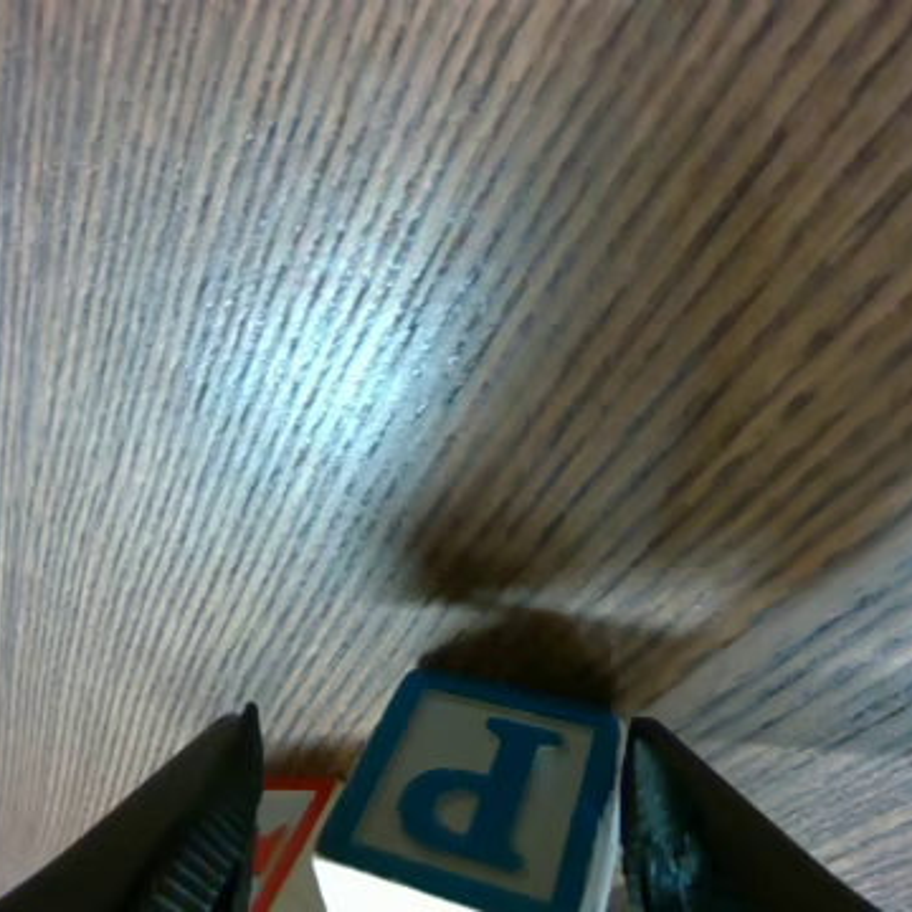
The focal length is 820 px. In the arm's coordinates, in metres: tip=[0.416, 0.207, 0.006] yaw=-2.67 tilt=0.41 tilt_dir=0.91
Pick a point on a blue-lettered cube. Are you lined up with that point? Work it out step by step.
Blue-lettered cube: pixel (475, 819)
Where the gripper would land: (438, 755)
Error right in the picture ~ 0.006 m
Error up in the picture ~ -0.003 m
Picture right, in the arm's axes = (cos(yaw), sin(yaw)) = (cos(-2.67), sin(-2.67)) = (-0.891, -0.454)
Picture up, in the arm's axes = (-sin(yaw), cos(yaw)) = (0.454, -0.891)
Move = error right * picture right + error up * picture up = 0.006 * (-0.891, -0.454) + (-0.003) * (0.454, -0.891) = (-0.007, 0.000) m
Target = tip + move = (0.416, 0.207) + (-0.007, 0.000) = (0.409, 0.207) m
Length of the move = sqrt((-0.007)**2 + 0.000**2) = 0.007 m
Lined up (within 0.02 m)? 0.007 < 0.02, so yes
